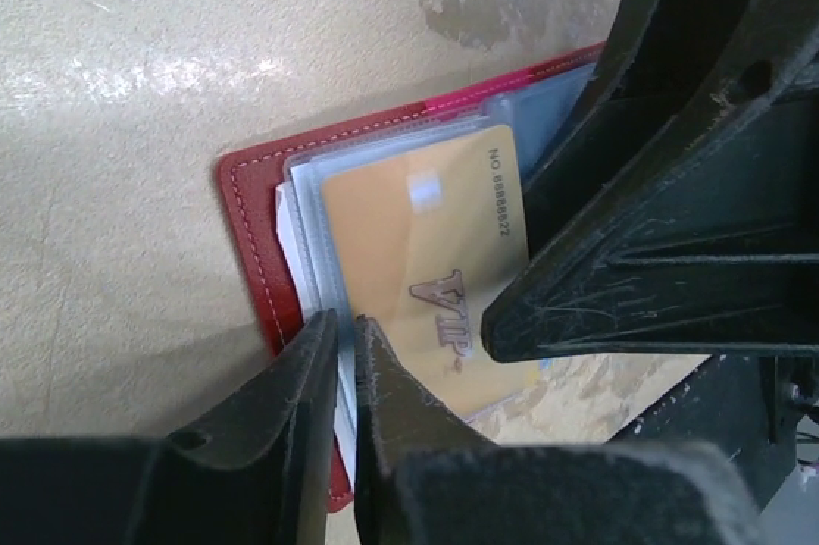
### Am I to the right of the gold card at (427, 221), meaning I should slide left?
nope

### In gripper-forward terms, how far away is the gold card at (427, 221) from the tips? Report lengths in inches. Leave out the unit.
0.8

